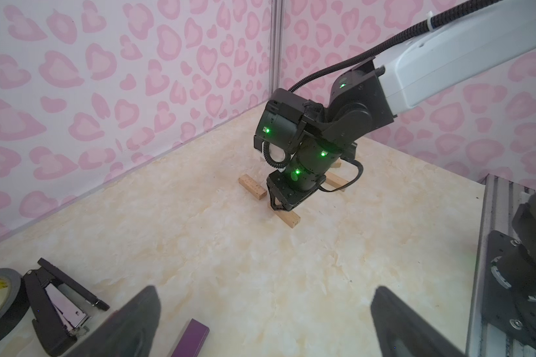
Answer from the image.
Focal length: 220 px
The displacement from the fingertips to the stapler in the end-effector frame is two hundred eighty-eight millimetres to the left, two hundred twenty-four millimetres down and one hundred twenty-five millimetres forward.
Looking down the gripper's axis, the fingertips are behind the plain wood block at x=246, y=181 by four hundred two millimetres.
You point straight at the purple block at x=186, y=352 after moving one hundred six millimetres to the left and two hundred forty-seven millimetres down.
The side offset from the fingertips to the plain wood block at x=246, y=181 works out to forty-four millimetres to the left.
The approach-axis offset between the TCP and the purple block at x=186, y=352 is ninety-eight millimetres.
